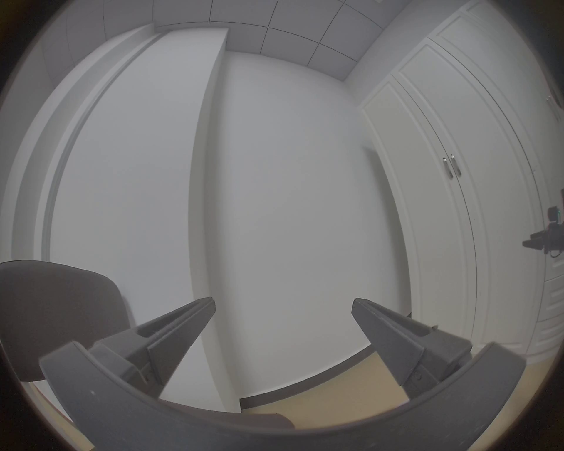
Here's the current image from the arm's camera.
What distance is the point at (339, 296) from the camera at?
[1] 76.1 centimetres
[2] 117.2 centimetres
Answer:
1
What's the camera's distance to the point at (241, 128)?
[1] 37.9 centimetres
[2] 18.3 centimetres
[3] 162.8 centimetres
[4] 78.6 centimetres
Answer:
4
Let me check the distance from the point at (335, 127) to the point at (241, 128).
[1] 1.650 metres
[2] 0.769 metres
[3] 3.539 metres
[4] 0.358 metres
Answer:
2
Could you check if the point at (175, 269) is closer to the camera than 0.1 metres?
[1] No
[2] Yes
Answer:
1
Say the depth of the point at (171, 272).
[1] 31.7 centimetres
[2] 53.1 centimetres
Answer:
1
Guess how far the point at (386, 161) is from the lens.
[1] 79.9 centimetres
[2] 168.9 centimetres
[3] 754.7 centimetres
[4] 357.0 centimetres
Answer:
1
